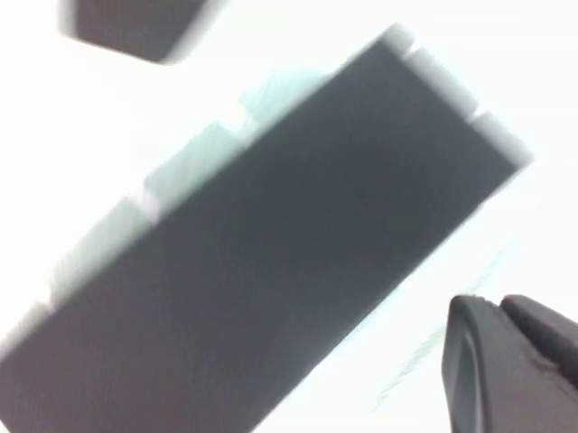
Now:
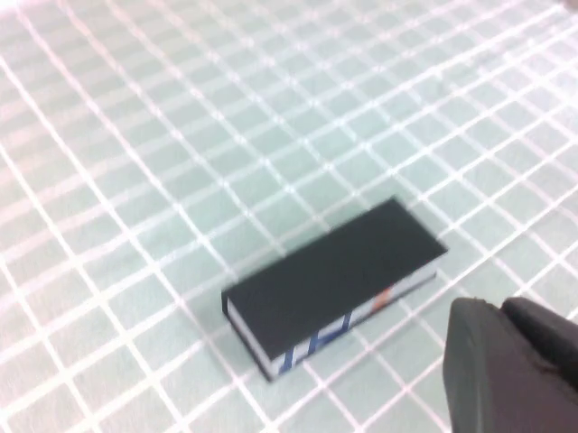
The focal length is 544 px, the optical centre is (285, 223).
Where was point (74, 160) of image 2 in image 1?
out of view
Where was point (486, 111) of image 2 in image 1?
out of view
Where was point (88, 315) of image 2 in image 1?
out of view
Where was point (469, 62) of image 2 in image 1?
out of view
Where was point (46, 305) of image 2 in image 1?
out of view
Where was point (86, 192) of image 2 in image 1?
out of view
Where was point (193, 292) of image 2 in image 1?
out of view
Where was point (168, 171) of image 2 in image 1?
out of view
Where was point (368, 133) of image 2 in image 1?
out of view
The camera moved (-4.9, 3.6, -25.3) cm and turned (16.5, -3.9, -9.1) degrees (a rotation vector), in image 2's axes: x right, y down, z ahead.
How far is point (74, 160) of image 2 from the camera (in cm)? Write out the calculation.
Match in image 1: out of view, so can't triangulate
Estimated depth ≈ 48.5 cm
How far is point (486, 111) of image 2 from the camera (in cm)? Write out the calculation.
Match in image 1: out of view, so can't triangulate
Estimated depth ≈ 54.8 cm
